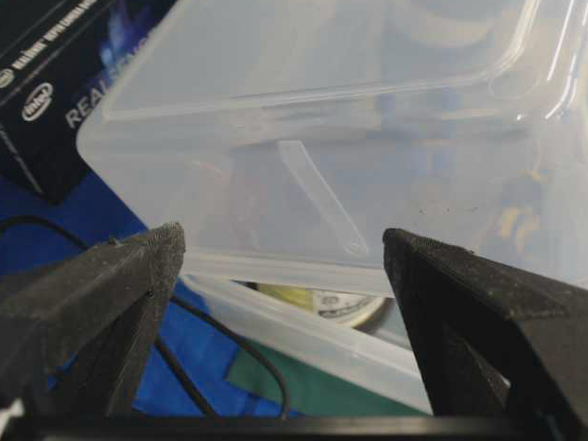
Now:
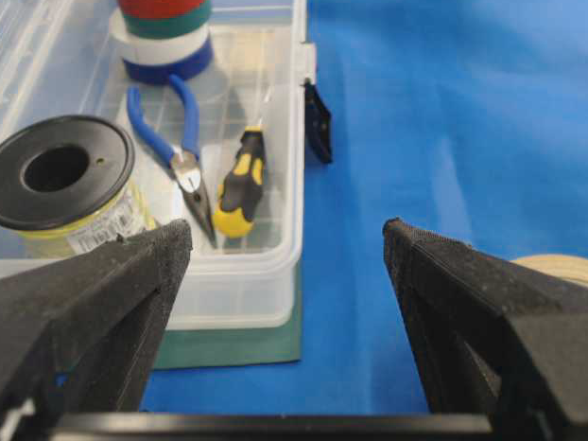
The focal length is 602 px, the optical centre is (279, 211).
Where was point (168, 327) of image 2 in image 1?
[375, 392]
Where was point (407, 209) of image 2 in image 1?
out of view
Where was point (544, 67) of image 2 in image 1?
out of view
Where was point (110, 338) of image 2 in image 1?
on the gripper
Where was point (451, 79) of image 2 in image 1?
out of view
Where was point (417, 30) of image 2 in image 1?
out of view
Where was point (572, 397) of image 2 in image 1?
on the gripper
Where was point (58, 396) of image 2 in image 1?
on the gripper
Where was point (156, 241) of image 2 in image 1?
on the gripper
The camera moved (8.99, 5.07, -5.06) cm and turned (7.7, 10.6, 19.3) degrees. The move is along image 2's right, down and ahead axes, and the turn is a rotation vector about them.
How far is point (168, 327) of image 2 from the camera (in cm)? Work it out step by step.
Match in image 1: (375, 392)
Lens distortion: small
Without the rotation = (375, 392) rotated by (-7.7, -10.6, -19.3) degrees = (336, 453)
Disparity in x = 336 − 168 = 168 px
Pixels from centre = 336 − 279 = 57 px
Depth = (focal length × move right − pixels from centre × move ahead) ÷ disparity = (602 × 8.99 − 57 × (-5.06)) ÷ 168 = (5411.98 − (-288.42)) ÷ 168 = 5700.4 ÷ 168 = 33.9 cm
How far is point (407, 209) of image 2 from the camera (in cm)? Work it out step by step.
Match in image 1: out of view, so can't triangulate
Estimated depth ≈ 38.9 cm
